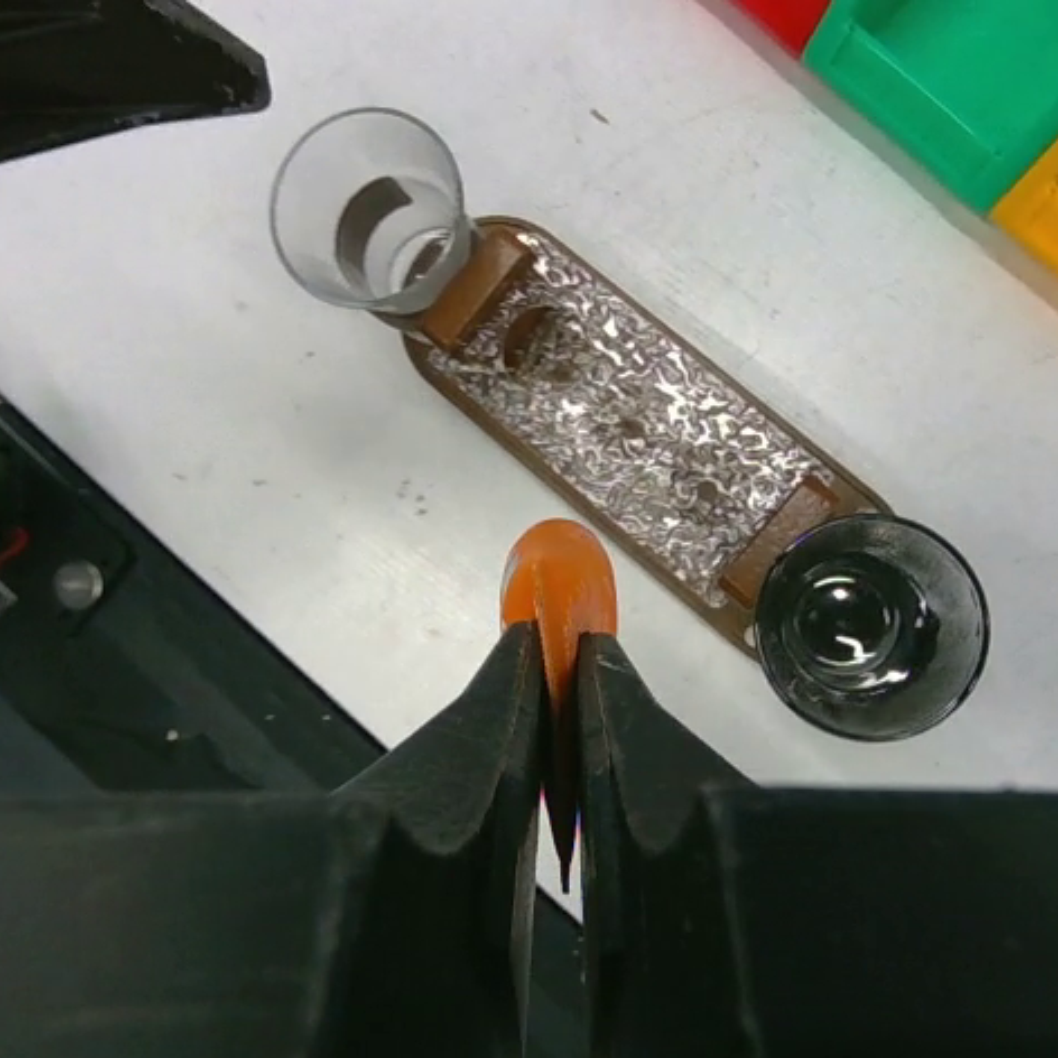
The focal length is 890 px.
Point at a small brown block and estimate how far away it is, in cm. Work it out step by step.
Location: (812, 503)
Endpoints: (730, 597), (826, 485)
Span in the image = sqrt((826 - 730)^2 + (597 - 485)^2) = 148 px
Physical span ≈ 5.9 cm
Distance = focal length * physical span / span in the image = 890 * 5.9 / 148 = 35.5 cm
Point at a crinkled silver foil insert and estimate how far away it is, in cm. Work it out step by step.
Location: (622, 413)
Endpoints: (498, 310), (760, 528)
Span in the image = sqrt((760 - 498)^2 + (528 - 310)^2) = 341 px
Physical span ≈ 14.8 cm
Distance = focal length * physical span / span in the image = 890 * 14.8 / 341 = 38.6 cm
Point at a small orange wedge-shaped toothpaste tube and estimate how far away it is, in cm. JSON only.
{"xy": [559, 583], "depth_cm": 15.7}
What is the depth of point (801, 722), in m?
0.453
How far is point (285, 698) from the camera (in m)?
0.504
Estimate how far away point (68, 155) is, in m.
0.541
